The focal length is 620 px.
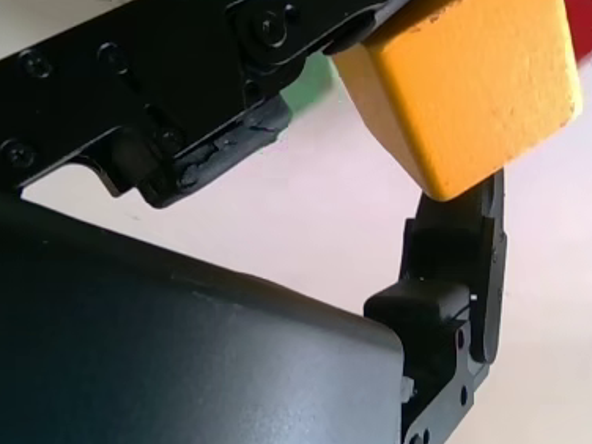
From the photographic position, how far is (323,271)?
20.76 inches

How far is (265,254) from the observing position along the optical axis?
1.576ft

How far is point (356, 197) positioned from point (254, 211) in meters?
0.068

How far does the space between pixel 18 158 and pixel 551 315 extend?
0.796m

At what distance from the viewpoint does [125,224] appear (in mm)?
410

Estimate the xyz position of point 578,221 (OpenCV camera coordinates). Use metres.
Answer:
(0.238, 0.000, 0.503)

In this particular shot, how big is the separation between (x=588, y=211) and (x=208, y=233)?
0.303 metres

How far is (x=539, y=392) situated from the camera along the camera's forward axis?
3.572 feet

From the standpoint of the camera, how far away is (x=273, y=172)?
372 mm

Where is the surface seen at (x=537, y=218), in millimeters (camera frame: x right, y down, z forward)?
(195, -3, 486)

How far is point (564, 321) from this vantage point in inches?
31.85

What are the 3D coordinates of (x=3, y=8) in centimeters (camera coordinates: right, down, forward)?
(-11.0, -8.1, 23.8)

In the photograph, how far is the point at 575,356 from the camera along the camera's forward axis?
3.468 feet

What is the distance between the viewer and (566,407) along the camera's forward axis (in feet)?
3.575

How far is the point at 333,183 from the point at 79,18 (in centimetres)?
19.1

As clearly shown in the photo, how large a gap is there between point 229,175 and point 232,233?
3.20 inches

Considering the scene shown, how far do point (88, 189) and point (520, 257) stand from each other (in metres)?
0.384

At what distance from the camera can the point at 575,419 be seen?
1.081 metres
